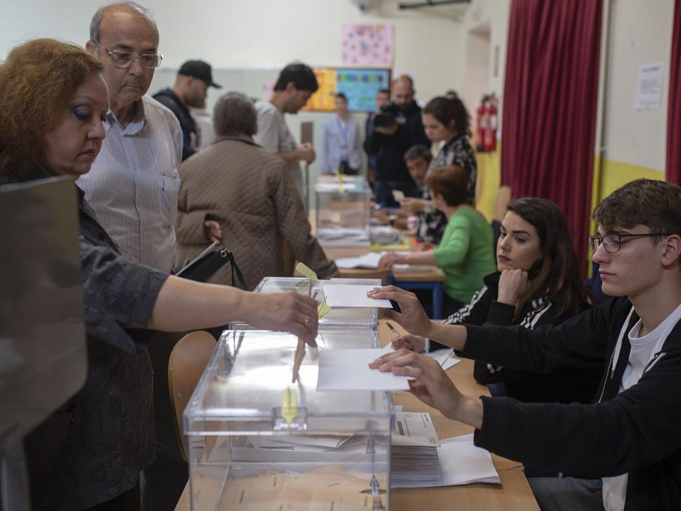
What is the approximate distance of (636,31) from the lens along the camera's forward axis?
3.43 m

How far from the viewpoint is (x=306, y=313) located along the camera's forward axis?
1142 mm

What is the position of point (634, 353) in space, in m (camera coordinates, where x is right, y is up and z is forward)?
(0.63, -0.21, 1.49)

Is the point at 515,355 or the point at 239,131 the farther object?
the point at 239,131

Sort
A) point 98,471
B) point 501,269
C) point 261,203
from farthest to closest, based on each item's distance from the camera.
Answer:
point 261,203 → point 501,269 → point 98,471

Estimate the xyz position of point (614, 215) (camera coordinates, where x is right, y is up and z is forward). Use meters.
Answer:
(0.59, 0.09, 1.49)

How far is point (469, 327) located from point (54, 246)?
1.13m

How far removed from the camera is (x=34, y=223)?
2.56 ft

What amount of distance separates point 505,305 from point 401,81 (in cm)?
489

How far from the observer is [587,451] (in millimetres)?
1202

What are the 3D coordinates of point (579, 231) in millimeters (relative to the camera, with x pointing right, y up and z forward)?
(1365, 136, 3955)

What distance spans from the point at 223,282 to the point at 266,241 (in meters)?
0.26

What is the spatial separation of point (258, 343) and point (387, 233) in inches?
114

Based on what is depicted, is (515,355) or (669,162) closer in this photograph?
(515,355)

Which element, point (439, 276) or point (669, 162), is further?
point (439, 276)

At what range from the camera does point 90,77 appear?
3.96 ft

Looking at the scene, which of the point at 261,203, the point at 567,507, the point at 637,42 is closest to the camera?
the point at 567,507

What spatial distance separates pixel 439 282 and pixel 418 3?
6.00 meters

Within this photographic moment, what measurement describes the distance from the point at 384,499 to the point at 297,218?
6.15 ft

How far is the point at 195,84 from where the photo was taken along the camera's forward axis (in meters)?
4.69

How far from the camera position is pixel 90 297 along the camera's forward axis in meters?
1.07

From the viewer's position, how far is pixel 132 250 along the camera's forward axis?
6.56 ft

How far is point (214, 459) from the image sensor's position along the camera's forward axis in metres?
1.20
